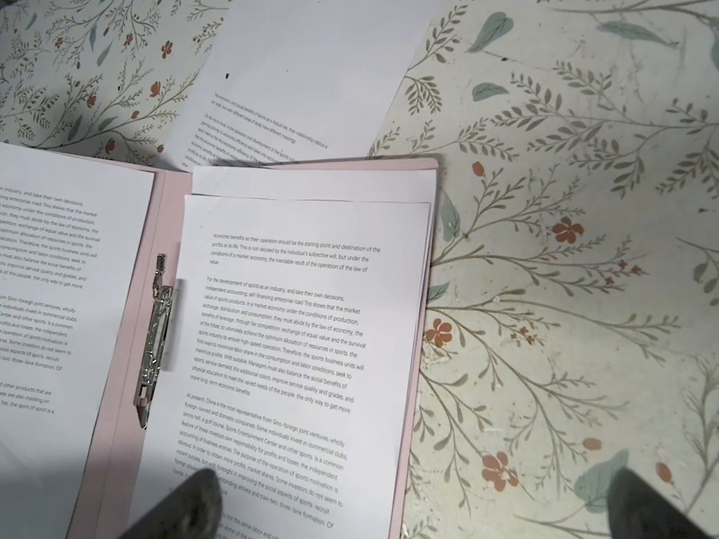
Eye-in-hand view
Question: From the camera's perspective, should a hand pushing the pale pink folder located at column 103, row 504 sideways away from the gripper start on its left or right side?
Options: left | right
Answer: right

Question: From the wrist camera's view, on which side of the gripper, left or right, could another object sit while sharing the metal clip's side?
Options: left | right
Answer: left

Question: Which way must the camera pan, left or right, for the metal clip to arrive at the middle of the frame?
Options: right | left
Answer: left

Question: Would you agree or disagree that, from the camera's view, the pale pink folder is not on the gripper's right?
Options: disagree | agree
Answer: agree

